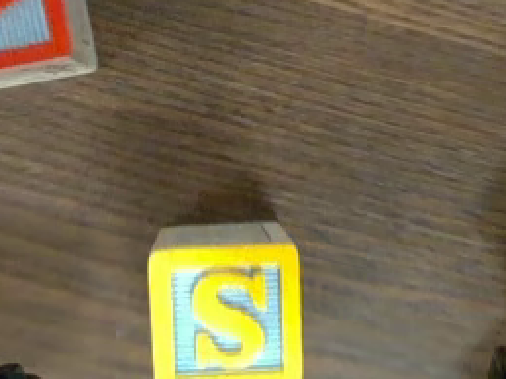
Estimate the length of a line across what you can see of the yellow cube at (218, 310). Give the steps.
True size: about 3.0 cm
Opposite edges: (152, 314), (299, 307)
Size in the image = sqrt((299 - 152)^2 + (314 - 307)^2) = 147 px
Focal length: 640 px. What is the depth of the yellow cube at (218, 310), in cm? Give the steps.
Distance = focal length * true size / size in the image = 640 * 3.0 / 147 = 13.1 cm
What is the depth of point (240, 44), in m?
0.156
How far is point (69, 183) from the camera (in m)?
0.156
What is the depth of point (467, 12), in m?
0.159
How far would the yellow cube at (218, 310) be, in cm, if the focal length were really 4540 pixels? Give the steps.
Distance = focal length * true size / size in the image = 4540 * 3.0 / 147 = 92.7 cm
